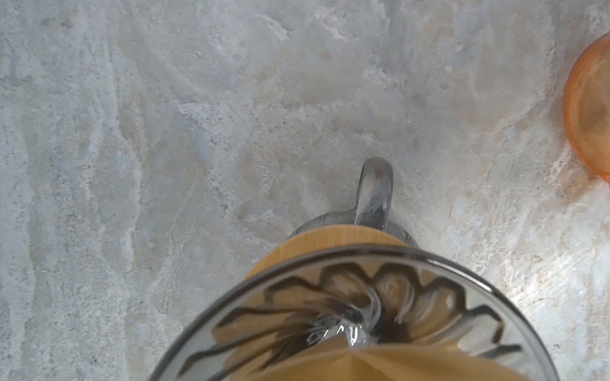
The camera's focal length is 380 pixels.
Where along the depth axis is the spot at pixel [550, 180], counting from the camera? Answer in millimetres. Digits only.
246

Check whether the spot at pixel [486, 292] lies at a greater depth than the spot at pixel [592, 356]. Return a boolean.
False

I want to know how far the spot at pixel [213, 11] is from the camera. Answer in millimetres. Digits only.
279

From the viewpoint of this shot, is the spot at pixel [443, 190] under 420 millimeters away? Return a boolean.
True

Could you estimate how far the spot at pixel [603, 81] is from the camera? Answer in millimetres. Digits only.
220

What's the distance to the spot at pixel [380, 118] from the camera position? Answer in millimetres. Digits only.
263

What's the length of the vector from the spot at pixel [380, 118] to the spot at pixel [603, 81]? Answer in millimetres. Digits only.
149

